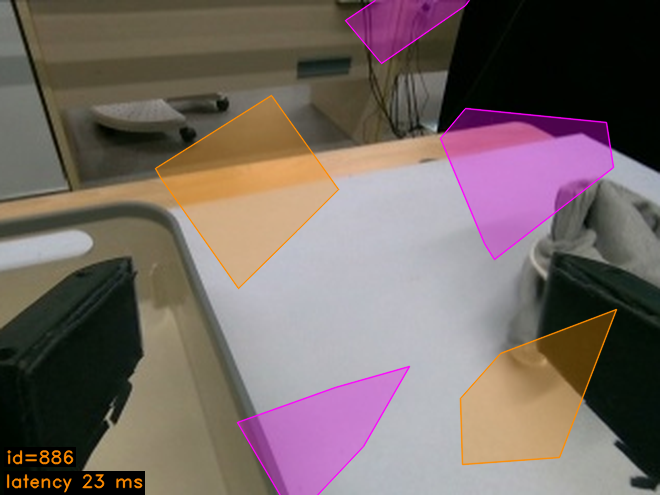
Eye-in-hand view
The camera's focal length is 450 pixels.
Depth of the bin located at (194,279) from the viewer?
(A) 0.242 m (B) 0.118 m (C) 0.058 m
(A) 0.242 m
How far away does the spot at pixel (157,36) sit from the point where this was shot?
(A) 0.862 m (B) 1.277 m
(B) 1.277 m
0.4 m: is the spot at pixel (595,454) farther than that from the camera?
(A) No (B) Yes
(A) No
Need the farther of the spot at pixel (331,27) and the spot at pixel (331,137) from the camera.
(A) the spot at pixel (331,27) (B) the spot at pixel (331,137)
(B) the spot at pixel (331,137)
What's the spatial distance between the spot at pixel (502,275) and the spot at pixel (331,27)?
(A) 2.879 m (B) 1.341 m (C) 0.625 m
(B) 1.341 m
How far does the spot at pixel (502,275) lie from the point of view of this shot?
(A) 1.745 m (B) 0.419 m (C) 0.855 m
(B) 0.419 m
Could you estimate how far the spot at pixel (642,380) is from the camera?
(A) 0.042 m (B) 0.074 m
(B) 0.074 m
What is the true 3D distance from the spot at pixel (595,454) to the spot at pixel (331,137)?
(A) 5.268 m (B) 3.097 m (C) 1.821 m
(C) 1.821 m
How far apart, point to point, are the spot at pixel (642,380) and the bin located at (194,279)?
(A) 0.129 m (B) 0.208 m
(B) 0.208 m
